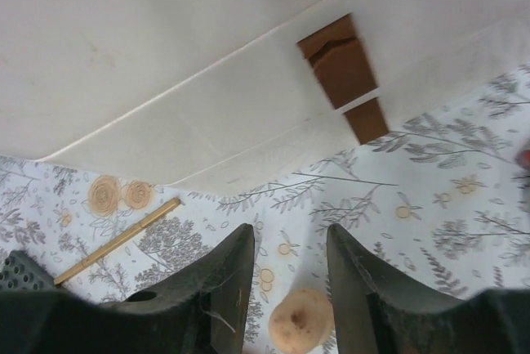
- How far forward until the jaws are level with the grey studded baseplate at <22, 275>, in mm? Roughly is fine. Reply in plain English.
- The grey studded baseplate at <22, 275>: 69 mm.
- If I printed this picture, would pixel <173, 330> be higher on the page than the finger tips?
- No.
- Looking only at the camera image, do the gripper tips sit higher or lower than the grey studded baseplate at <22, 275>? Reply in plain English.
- In the camera image, the gripper tips appear higher than the grey studded baseplate at <22, 275>.
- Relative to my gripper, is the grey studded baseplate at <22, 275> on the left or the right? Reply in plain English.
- I'd say left.
